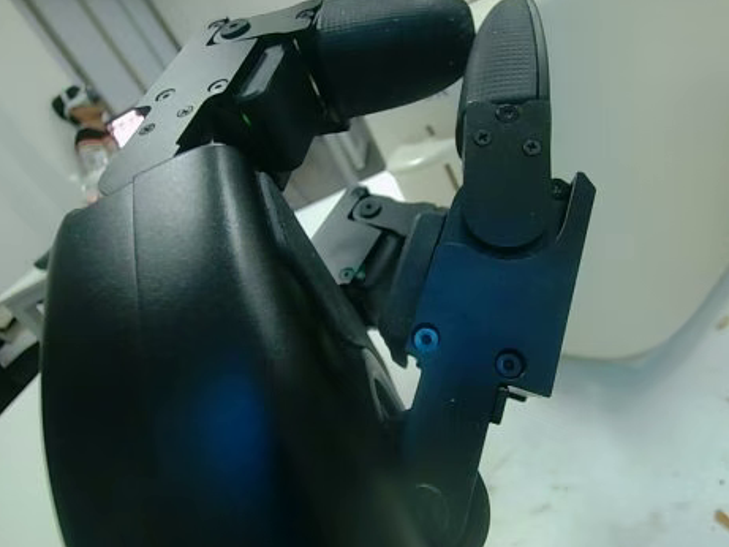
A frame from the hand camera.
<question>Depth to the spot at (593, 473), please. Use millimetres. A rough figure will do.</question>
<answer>About 186 millimetres from the camera.</answer>
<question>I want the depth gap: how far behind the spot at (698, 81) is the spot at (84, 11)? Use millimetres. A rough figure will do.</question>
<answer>Something like 2797 millimetres.</answer>
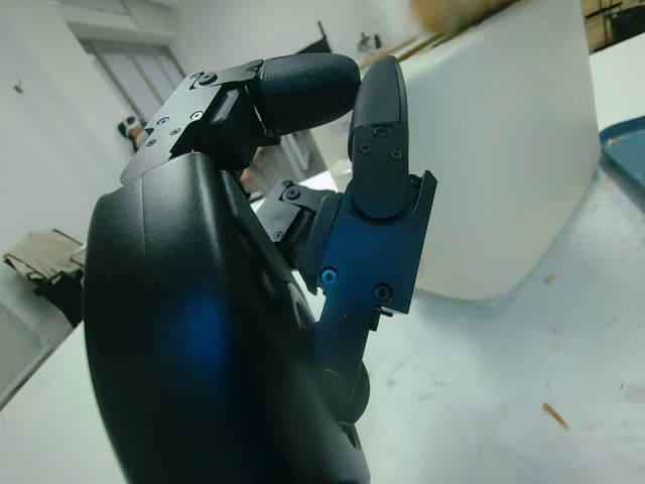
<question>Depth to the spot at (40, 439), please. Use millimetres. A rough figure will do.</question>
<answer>About 337 millimetres from the camera.</answer>
